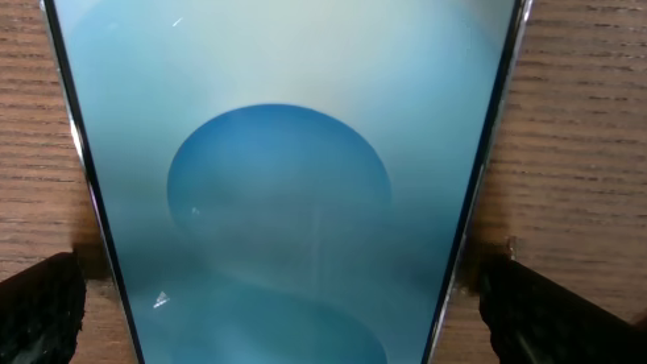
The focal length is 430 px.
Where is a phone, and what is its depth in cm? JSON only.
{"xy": [285, 53], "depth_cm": 6.7}
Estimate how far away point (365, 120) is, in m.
0.07
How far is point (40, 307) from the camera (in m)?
0.08
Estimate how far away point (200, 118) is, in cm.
7.2
